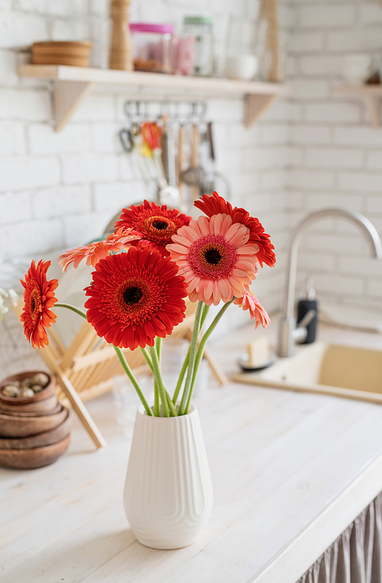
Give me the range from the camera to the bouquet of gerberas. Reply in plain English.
Looks like 1.27 m.
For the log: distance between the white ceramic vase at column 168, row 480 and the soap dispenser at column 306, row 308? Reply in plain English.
Straight line: 0.93 m.
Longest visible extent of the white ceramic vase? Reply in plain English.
Roughly 0.18 m.
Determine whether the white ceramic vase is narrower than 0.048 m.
No
